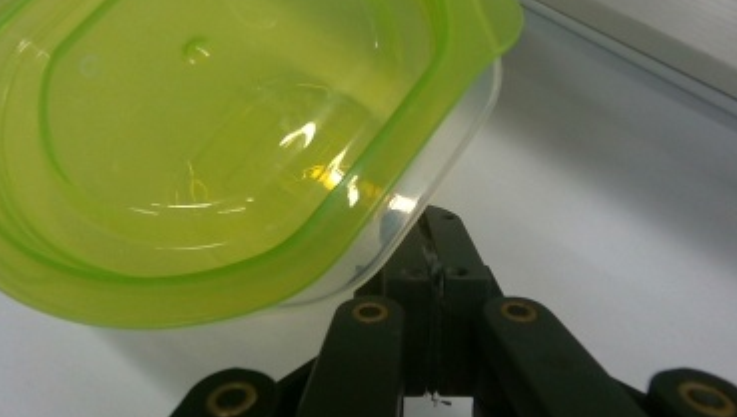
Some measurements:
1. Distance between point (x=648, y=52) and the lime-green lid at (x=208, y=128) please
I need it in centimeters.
Best guess: 14.6 cm.
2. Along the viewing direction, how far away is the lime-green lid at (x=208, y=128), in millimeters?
It's 147 mm away.
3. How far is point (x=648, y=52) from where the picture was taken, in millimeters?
138 mm or so.
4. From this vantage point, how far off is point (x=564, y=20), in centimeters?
Its depth is about 15.0 cm.
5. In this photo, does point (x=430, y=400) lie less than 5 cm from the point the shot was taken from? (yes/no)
no
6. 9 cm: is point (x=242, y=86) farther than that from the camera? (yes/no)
yes
